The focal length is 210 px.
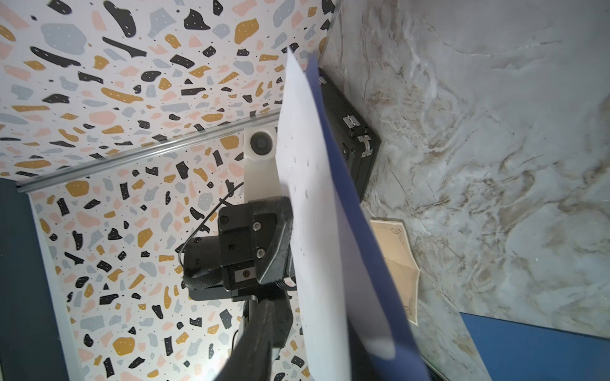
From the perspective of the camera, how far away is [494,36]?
19.3 centimetres

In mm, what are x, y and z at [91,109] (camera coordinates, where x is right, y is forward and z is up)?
(-476, 486, 170)

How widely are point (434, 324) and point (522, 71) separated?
1.344ft

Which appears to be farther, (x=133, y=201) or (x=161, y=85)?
(x=133, y=201)

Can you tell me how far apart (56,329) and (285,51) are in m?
1.020

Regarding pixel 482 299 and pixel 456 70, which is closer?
pixel 456 70

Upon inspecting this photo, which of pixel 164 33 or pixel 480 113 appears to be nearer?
pixel 480 113

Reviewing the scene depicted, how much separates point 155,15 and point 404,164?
1.527 feet

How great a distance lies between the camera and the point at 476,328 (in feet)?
1.013

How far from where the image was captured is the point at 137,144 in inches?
27.04

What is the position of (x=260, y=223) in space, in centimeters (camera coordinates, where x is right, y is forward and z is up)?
(-3.2, 17.5, -2.6)

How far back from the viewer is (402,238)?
0.421 meters

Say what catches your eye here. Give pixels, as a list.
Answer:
- white letter paper (307, 184)
- dark blue envelope (357, 231)

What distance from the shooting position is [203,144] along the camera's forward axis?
0.766 meters

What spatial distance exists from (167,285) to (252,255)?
71.1 centimetres

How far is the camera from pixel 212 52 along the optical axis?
448 millimetres

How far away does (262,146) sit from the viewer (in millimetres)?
199

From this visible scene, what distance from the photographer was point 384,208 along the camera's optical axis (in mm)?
459
